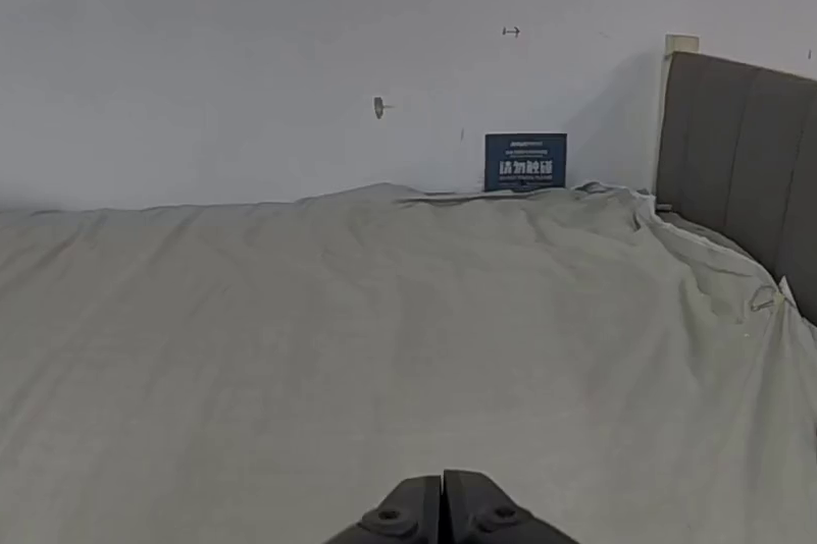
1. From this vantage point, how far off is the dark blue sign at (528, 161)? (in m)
About 1.226m.
